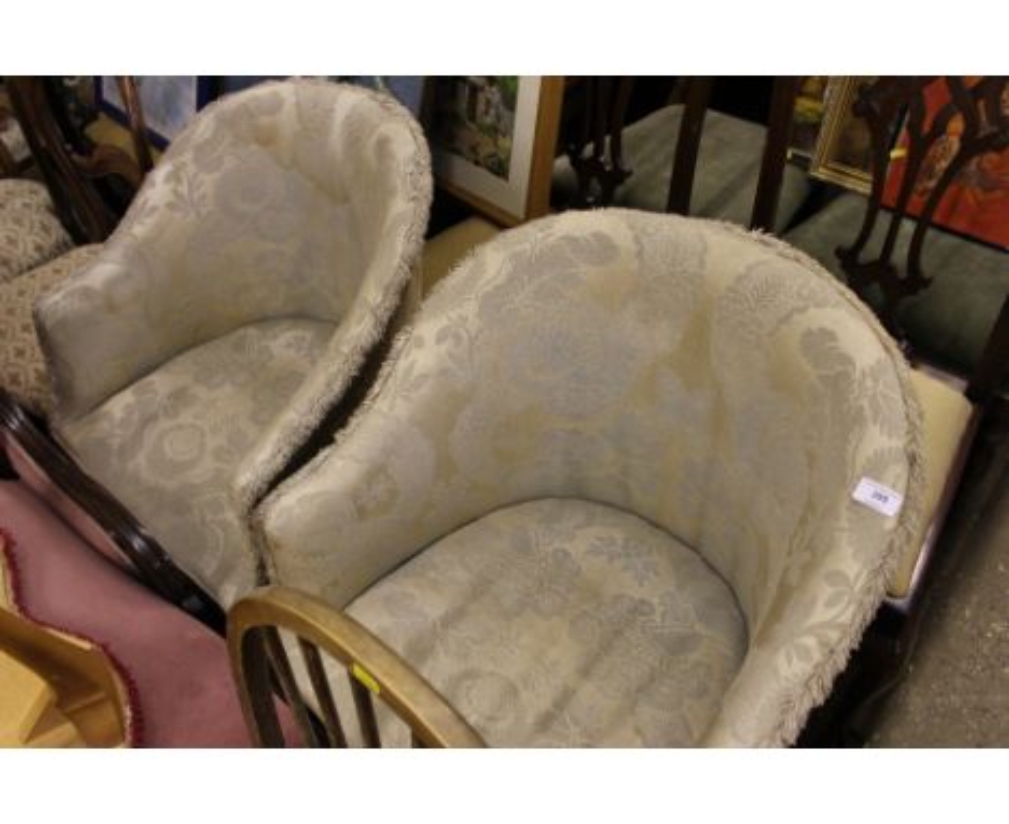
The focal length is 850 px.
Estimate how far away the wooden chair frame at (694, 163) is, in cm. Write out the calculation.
Opposite edges: (552, 173), (806, 177)
Real size ≈ 39.6 cm
Apparent size = √((806 - 552)² + (177 - 173)²) = 254 px
Distance = focal length × real size / apparent size = 850 × 39.6 / 254 = 132.5 cm
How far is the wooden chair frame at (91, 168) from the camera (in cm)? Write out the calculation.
Opposite edges: (115, 78), (115, 225)
Real size ≈ 27.2 cm
Apparent size = 225 - 78 = 147 px
Distance = focal length × real size / apparent size = 850 × 27.2 / 147 = 157.3 cm
